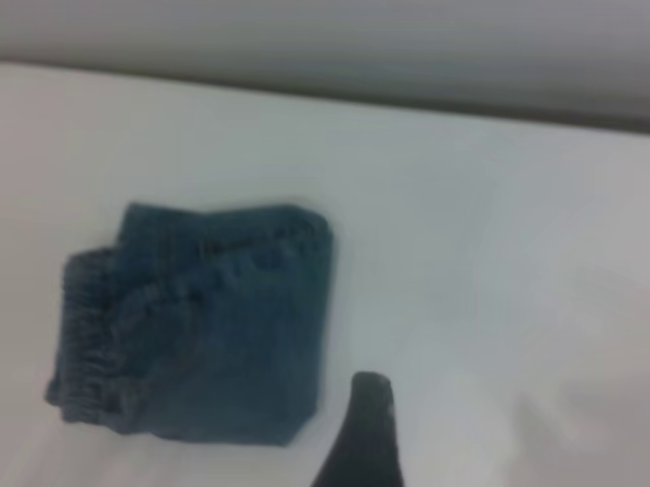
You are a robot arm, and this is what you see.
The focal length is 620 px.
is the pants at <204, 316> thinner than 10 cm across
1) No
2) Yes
1
